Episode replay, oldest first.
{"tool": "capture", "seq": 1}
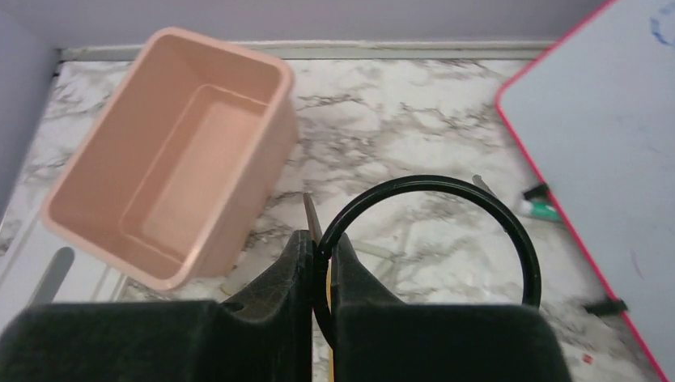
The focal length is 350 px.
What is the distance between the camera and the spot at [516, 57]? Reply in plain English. The spot at [516, 57] has a depth from the camera of 53.2 cm.
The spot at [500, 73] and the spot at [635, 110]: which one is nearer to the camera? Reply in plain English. Checking the spot at [500, 73] against the spot at [635, 110], the one with less depth is the spot at [635, 110].
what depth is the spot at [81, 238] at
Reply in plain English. In camera coordinates, the spot at [81, 238] has a depth of 38.2 cm.
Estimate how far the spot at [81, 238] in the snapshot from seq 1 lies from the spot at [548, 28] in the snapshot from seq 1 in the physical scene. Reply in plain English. The direct distance between the spot at [548, 28] in the snapshot from seq 1 and the spot at [81, 238] in the snapshot from seq 1 works out to 67.8 cm.
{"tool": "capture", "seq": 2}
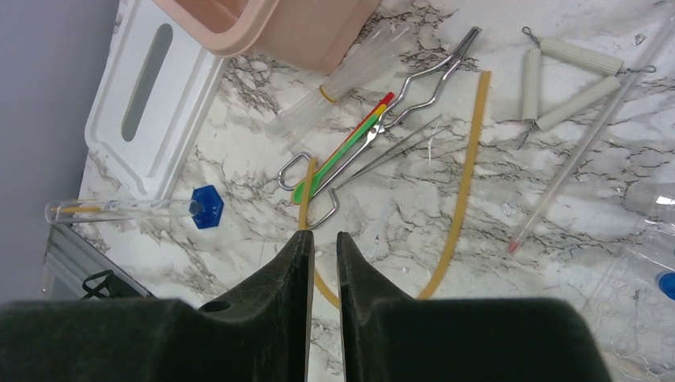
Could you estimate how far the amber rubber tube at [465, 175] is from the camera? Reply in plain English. The depth of the amber rubber tube at [465, 175] is 29.2 cm.
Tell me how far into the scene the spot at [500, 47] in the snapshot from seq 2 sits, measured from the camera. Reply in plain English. The spot at [500, 47] in the snapshot from seq 2 sits 28.4 cm from the camera.
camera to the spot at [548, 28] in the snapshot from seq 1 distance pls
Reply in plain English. Relative to the camera, the spot at [548, 28] in the snapshot from seq 1 sits at a depth of 51.9 cm.
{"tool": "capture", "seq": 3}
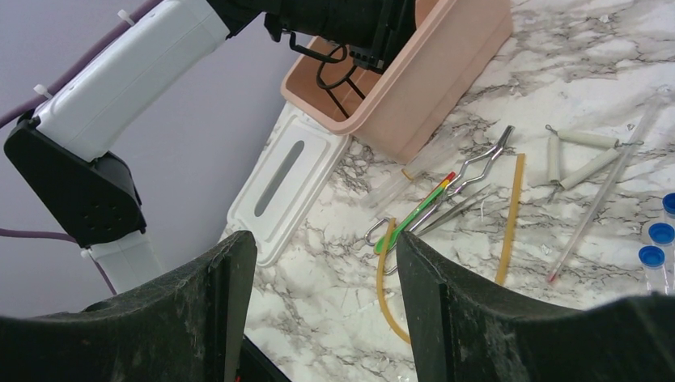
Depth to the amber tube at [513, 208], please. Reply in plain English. Seen from the camera, the amber tube at [513, 208] lies at a depth of 37.8 cm.
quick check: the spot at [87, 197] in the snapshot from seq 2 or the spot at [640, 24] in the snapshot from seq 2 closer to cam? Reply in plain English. Between the spot at [87, 197] in the snapshot from seq 2 and the spot at [640, 24] in the snapshot from seq 2, the one closer to the camera is the spot at [640, 24] in the snapshot from seq 2.
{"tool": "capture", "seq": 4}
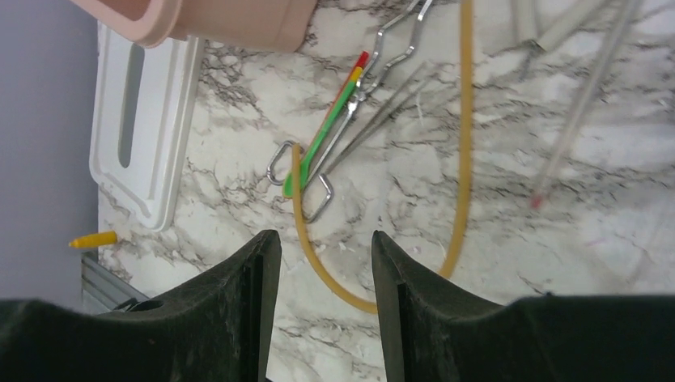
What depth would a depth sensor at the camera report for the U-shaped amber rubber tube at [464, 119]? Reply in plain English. Looking through the camera, the U-shaped amber rubber tube at [464, 119] is about 24.2 cm away.
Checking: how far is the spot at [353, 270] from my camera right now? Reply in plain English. The z-distance from the camera to the spot at [353, 270] is 30.9 cm.
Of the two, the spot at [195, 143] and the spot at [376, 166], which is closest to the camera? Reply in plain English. Comparing how far the spot at [195, 143] and the spot at [376, 166] are from the camera, the nearer is the spot at [376, 166].
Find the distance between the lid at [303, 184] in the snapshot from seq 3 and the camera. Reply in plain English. The distance from the camera to the lid at [303, 184] in the snapshot from seq 3 is 62.3 cm.
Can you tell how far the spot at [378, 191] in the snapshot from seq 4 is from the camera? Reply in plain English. The spot at [378, 191] in the snapshot from seq 4 has a depth from the camera of 28.8 cm.
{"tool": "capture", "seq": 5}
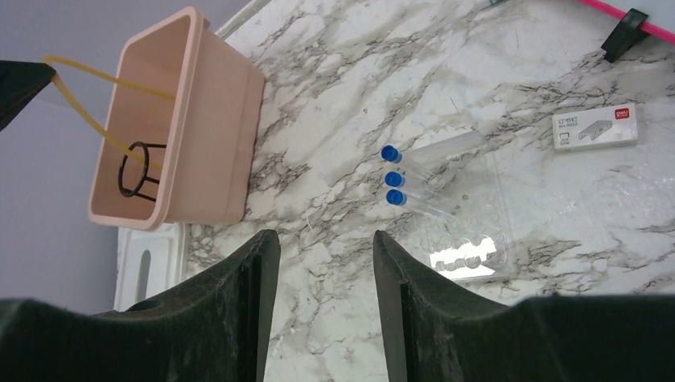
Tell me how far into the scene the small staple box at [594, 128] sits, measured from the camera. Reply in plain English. From the viewpoint of this photo, the small staple box at [594, 128] is 28.1 cm away.
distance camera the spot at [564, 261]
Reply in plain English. The camera is separated from the spot at [564, 261] by 28.9 cm.
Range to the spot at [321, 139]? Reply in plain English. The range from the camera to the spot at [321, 139] is 47.1 cm.
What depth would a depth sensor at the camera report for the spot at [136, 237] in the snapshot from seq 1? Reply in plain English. The range from the camera to the spot at [136, 237] in the snapshot from seq 1 is 51.2 cm.
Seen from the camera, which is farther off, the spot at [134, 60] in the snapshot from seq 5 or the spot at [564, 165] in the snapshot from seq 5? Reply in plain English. Comparing the spot at [564, 165] in the snapshot from seq 5 and the spot at [134, 60] in the snapshot from seq 5, the more distant object is the spot at [134, 60] in the snapshot from seq 5.
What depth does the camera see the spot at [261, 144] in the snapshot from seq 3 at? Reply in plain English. From the lens, the spot at [261, 144] in the snapshot from seq 3 is about 85.6 cm away.
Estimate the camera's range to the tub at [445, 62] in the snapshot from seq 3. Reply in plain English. Looking through the camera, the tub at [445, 62] in the snapshot from seq 3 is about 42.3 cm away.
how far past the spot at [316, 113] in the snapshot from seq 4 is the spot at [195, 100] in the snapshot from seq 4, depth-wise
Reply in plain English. Depth-wise, the spot at [195, 100] in the snapshot from seq 4 exceeds the spot at [316, 113] in the snapshot from seq 4 by 9.6 cm.
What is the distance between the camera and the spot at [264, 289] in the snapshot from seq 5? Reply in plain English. From the lens, the spot at [264, 289] in the snapshot from seq 5 is about 11.8 cm away.
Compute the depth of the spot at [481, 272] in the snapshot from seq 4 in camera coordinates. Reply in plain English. The spot at [481, 272] in the snapshot from seq 4 is at a depth of 24.8 cm.
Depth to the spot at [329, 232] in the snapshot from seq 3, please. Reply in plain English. In camera coordinates, the spot at [329, 232] in the snapshot from seq 3 has a depth of 55.5 cm.
